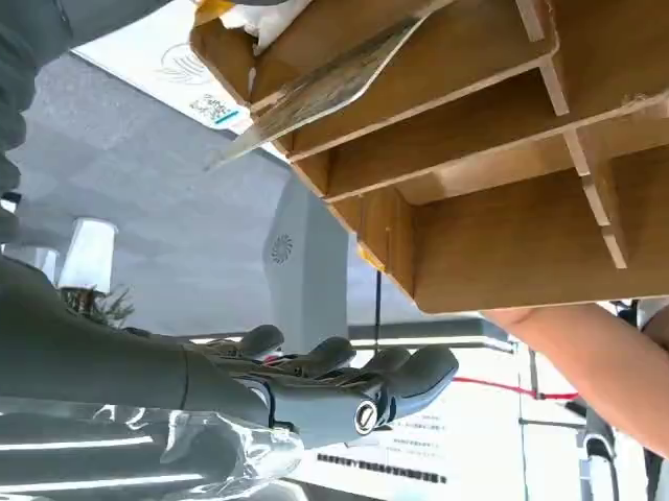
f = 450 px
Q1. Which is farther away in this picture, point [556, 462] or point [632, 208]?
A1. point [556, 462]

Q2. What's farther from the viewpoint: point [47, 255] or point [429, 81]?
A2. point [47, 255]

Q3. Please tell me the depth of point [481, 336] as seen from the camera. (Unit: inches) Round it. Just the number.
A3. 213

Q4. So how far away from us is point [643, 402] in this picture (inches)? Round it. Just the number.
A4. 23

